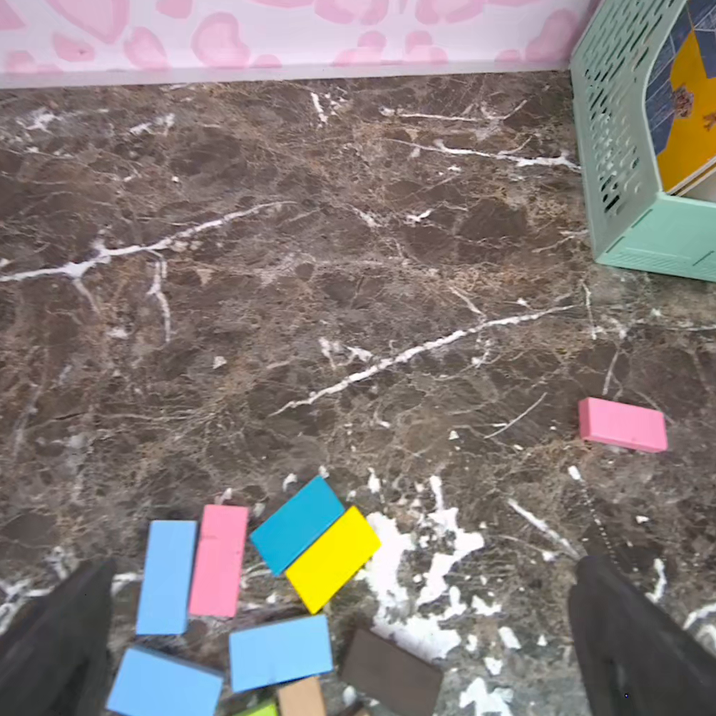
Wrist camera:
Measured sideways from the fingers, the position of the pink block at pixel 616,424 is 21.3 cm right.
The Euclidean distance from the gripper fingertips to the blue block at pixel 279,652 is 24.8 cm.
To be in line with the yellow block at pixel 326,567, the fingertips should slide 1.1 cm left.
The camera sees the yellow block at pixel 326,567 at a depth of 31.4 cm.
The approach-axis offset between the TCP and the pink block at pixel 616,424 is 23.3 cm.
